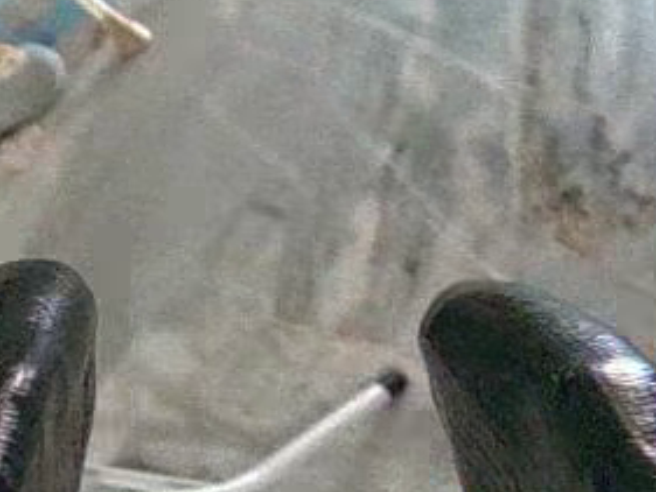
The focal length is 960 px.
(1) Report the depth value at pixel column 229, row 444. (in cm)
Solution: About 105.0cm
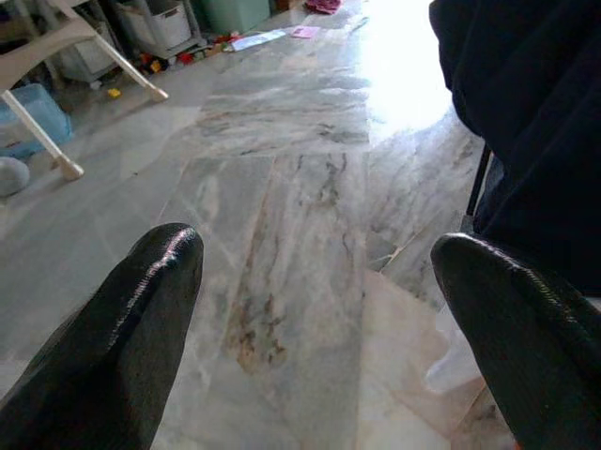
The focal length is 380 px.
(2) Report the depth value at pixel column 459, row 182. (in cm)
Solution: About 105.5cm
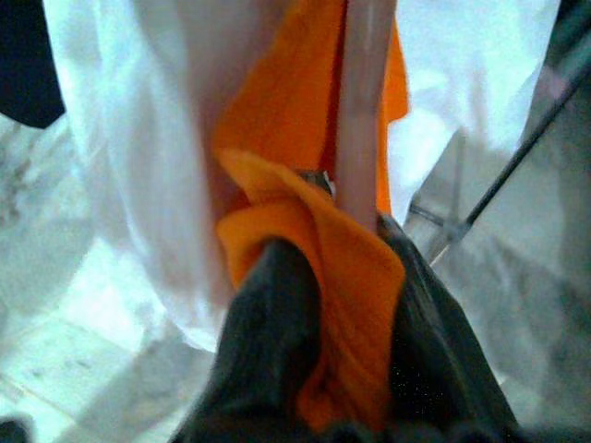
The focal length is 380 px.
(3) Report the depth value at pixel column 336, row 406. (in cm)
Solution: About 6.1cm
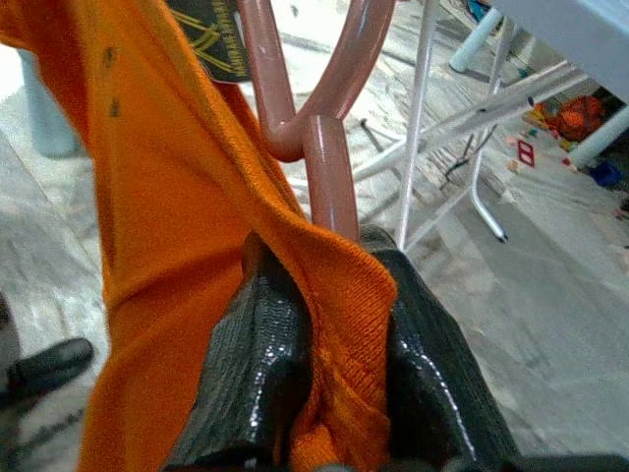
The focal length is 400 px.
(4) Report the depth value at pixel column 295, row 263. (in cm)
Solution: About 6.2cm
